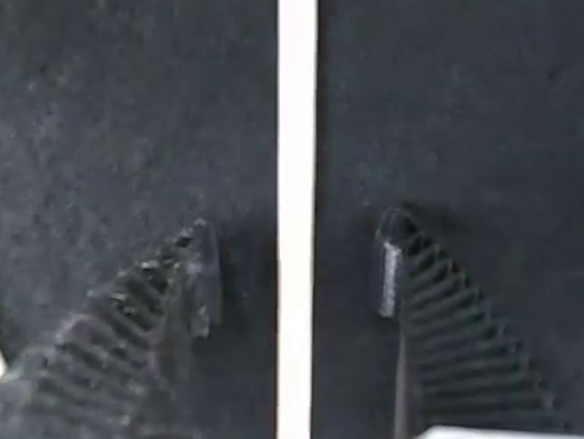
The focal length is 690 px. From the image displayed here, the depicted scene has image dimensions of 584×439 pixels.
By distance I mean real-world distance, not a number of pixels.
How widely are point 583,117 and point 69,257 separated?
9.9 cm

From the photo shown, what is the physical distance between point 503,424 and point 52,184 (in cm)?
8.2

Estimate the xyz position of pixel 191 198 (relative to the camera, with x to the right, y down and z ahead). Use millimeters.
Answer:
(-18, -4, 126)

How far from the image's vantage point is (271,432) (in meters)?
0.14

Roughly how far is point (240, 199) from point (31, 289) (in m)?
0.04

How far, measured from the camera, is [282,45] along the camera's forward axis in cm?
12.2

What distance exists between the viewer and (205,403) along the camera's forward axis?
0.14 m

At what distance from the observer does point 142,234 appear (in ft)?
0.41

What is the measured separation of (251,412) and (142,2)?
7.9 cm

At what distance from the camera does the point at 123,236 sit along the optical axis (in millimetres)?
126

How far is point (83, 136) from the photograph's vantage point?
121mm

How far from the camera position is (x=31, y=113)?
11.9 cm

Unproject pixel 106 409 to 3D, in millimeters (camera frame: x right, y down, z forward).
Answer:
(-23, 24, 89)

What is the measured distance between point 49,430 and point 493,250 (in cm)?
8.6

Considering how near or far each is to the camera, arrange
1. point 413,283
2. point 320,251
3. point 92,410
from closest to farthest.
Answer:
point 92,410, point 413,283, point 320,251

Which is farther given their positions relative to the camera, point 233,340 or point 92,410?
point 233,340

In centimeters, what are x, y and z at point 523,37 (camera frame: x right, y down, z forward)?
(4.3, -3.4, 12.8)

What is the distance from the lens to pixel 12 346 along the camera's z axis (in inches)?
5.02

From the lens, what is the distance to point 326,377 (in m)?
0.14

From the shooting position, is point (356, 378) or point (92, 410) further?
point (356, 378)

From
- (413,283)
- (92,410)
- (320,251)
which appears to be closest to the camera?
(92,410)

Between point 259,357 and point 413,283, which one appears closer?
point 413,283
